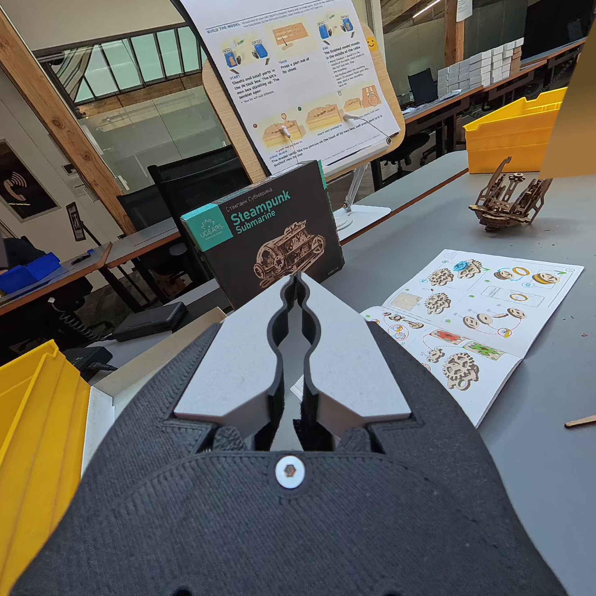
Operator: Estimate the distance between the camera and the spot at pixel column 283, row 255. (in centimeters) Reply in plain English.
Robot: Around 35 cm.
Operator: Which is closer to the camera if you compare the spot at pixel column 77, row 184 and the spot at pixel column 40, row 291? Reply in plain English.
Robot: It's the spot at pixel column 40, row 291.
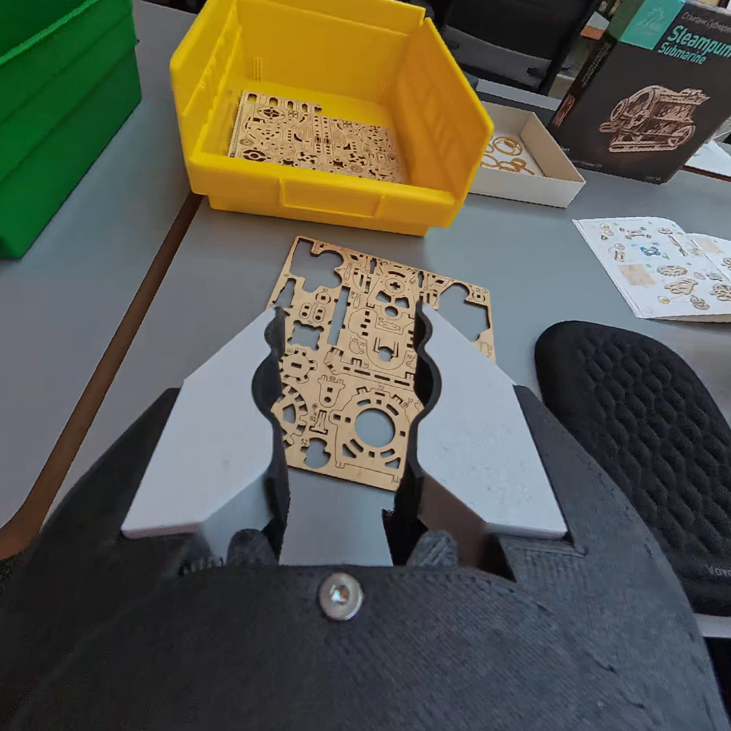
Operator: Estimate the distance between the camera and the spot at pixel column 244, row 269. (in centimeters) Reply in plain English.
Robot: Around 26 cm.
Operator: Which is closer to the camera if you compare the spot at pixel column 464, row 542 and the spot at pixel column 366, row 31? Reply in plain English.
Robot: It's the spot at pixel column 464, row 542.
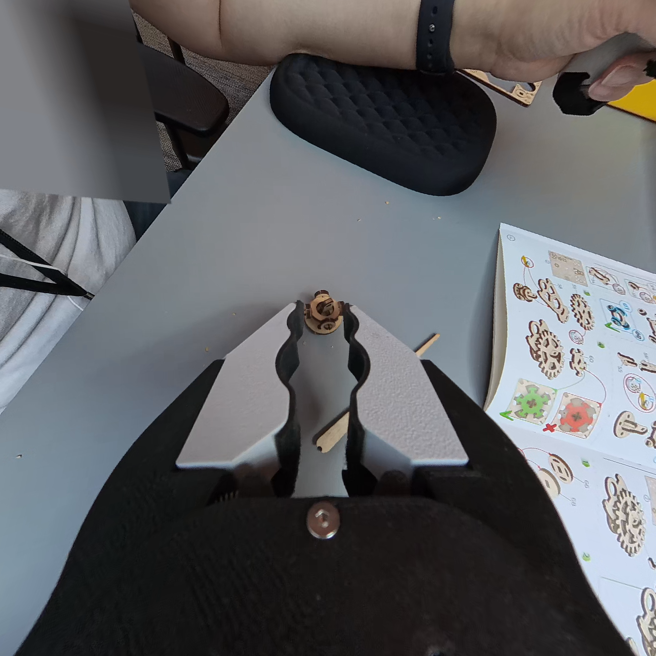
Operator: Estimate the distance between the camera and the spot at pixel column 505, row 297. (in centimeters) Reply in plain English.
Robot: Around 18 cm.
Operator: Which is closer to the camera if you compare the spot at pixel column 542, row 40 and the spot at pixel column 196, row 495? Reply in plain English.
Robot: It's the spot at pixel column 196, row 495.
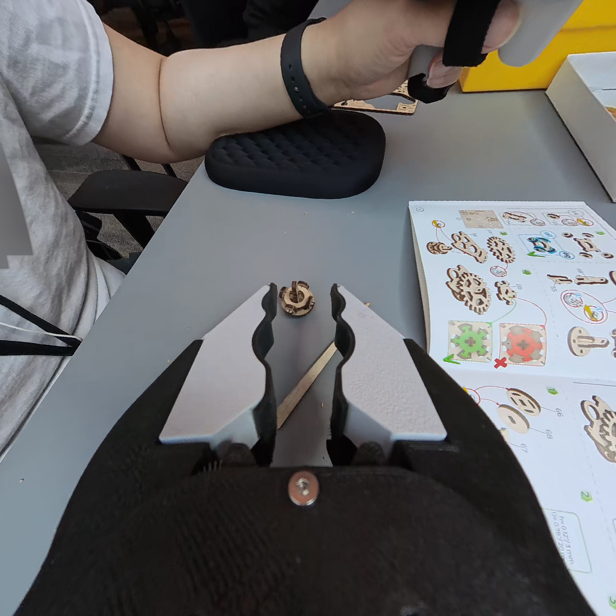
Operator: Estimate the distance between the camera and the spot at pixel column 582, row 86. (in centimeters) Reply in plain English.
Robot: Around 24 cm.
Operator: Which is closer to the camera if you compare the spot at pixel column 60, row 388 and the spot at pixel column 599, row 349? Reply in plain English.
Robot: It's the spot at pixel column 599, row 349.
